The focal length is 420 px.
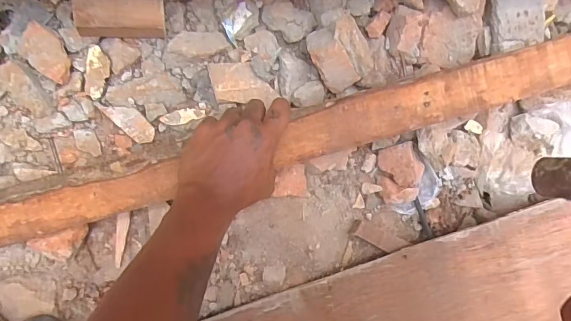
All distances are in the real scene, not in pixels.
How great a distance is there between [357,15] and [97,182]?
37.0cm

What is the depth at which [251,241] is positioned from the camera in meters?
0.52

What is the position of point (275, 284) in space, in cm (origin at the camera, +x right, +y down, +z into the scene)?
(-1.3, 15.3, 51.6)

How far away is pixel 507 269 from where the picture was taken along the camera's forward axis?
1.732 feet

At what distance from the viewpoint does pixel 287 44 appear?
546 mm

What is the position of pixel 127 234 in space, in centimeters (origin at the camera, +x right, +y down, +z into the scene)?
(-18.3, 8.6, 48.6)

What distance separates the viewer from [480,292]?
0.53 meters

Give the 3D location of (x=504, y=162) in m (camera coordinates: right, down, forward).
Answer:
(0.301, 0.003, 0.574)

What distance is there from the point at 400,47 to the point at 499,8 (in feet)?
0.47

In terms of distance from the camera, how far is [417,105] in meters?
0.46

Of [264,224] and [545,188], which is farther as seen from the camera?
[264,224]

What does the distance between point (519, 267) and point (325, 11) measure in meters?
0.41

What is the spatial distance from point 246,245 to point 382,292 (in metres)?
0.18

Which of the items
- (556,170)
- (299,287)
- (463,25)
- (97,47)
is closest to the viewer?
(556,170)

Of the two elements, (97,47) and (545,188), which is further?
(97,47)

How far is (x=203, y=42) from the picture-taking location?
19.12 inches

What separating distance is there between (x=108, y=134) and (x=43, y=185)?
0.305ft

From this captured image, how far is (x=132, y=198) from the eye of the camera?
42.4 cm

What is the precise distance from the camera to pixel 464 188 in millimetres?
574

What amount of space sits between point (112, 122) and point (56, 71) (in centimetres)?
7.8

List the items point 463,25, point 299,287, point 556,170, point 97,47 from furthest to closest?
point 463,25 > point 299,287 > point 97,47 > point 556,170

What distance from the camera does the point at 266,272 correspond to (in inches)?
20.39

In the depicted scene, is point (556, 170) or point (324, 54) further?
point (324, 54)
